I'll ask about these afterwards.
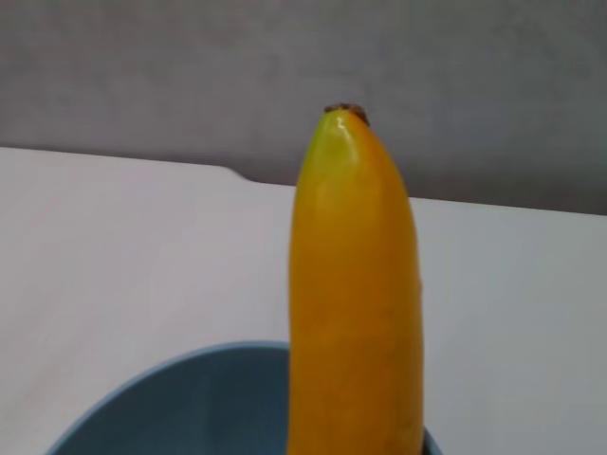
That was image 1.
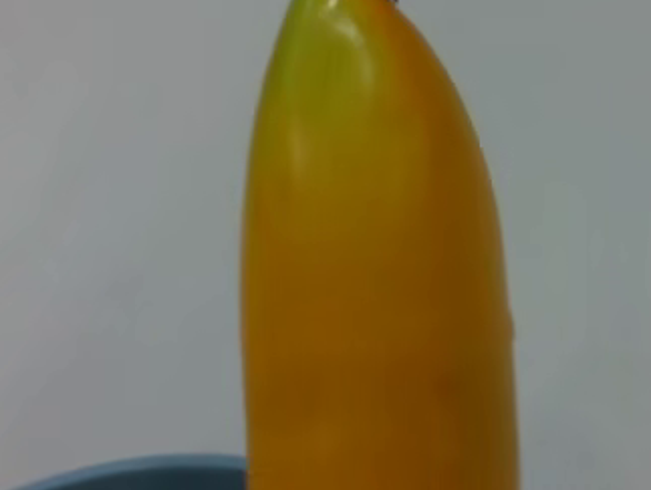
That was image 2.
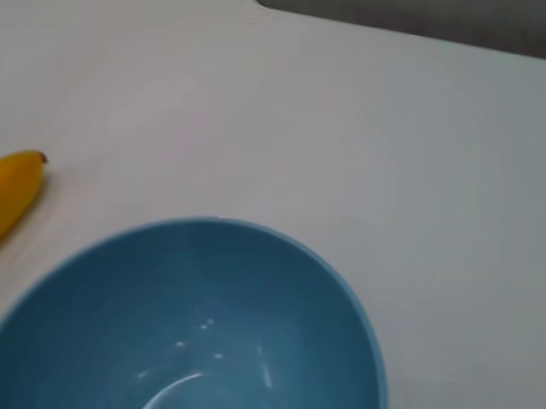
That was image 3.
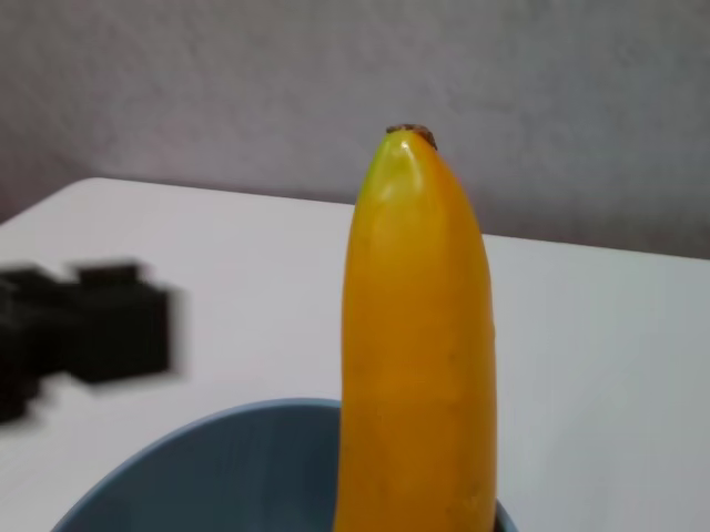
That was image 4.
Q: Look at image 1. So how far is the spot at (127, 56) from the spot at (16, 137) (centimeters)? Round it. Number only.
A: 25
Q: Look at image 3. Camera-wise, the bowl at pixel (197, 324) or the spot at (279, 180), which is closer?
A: bowl at pixel (197, 324)
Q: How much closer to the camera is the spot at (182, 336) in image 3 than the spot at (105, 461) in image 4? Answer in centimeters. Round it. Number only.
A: 15
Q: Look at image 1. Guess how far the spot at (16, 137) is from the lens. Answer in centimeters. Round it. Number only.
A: 72
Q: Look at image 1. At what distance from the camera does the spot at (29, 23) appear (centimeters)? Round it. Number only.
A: 59
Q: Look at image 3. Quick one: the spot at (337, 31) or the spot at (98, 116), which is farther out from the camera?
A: spot at (337, 31)
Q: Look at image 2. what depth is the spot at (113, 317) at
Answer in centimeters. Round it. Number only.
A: 37
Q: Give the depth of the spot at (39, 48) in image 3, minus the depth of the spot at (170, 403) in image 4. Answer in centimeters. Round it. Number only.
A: 8
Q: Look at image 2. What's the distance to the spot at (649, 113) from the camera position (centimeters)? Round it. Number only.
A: 39
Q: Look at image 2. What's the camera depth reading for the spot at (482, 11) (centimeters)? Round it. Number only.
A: 47
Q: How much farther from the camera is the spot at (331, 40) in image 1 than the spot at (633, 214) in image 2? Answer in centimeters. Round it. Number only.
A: 11
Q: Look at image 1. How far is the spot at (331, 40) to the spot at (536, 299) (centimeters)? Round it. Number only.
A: 25
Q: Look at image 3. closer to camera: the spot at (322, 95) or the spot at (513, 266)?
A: spot at (513, 266)
